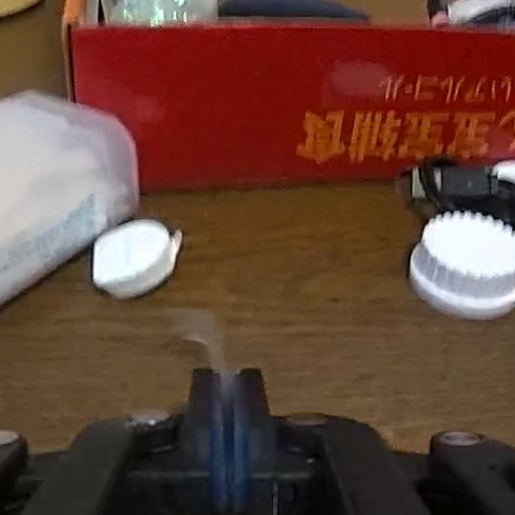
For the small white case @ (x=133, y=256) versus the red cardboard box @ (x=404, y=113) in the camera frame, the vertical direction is down.
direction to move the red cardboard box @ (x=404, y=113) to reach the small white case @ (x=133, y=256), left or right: left
